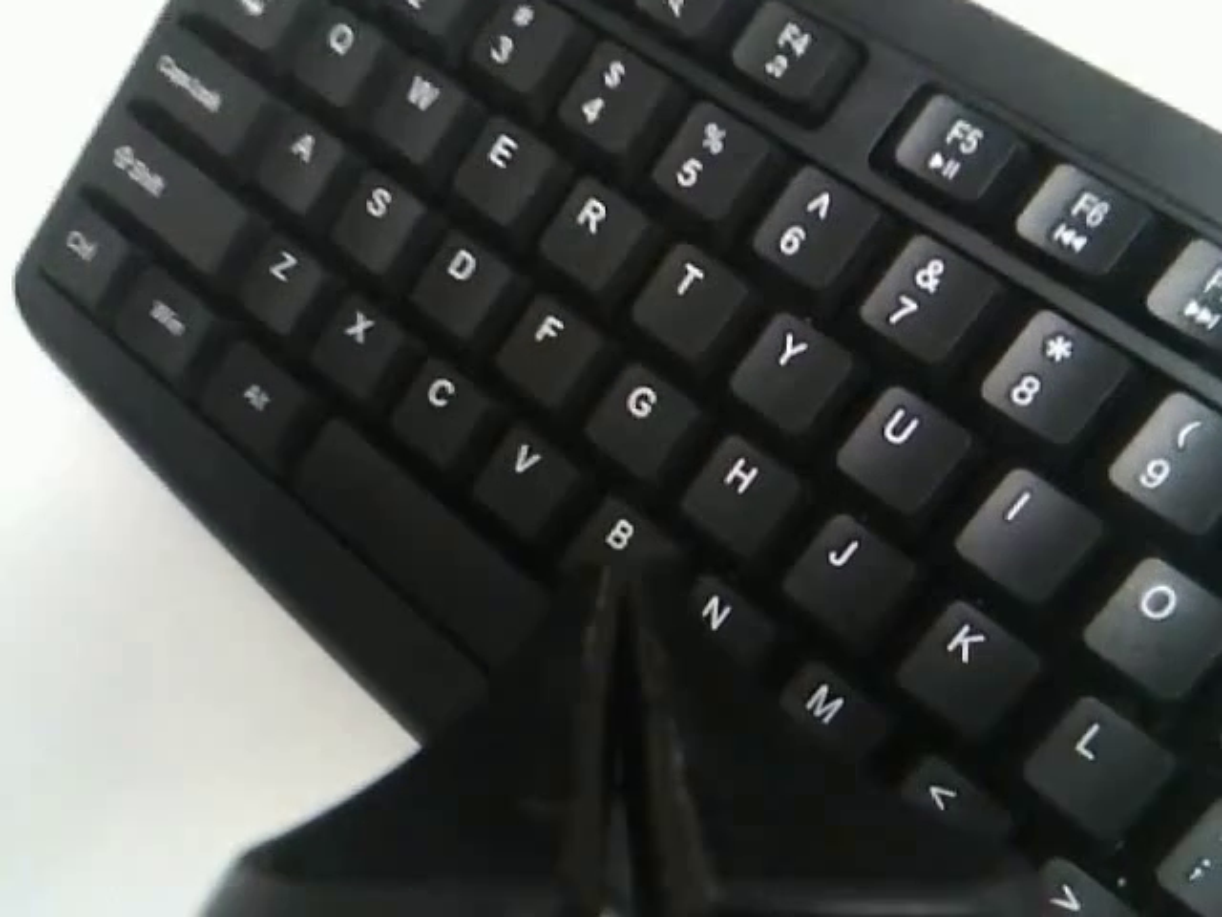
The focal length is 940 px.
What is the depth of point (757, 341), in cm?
14.1
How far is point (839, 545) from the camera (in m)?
0.14
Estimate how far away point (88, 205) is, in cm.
18.4
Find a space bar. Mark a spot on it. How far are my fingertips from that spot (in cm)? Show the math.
Where the fingertips would meet: pixel (622, 683), depth ≈ 12.0 cm
Space bar: pixel (411, 526), depth ≈ 15.9 cm
Ahead = object depth - fingertip depth = 15.9 - 12.0 = 3.9 cm
Right of the fingertips ≈ -3.5 cm
Down from the fingertips ≈ -1.6 cm
Total distance = √(ahead² + right² + down²) = √(3.9² + (-3.5)² + (-1.6)²) = 5.5 cm
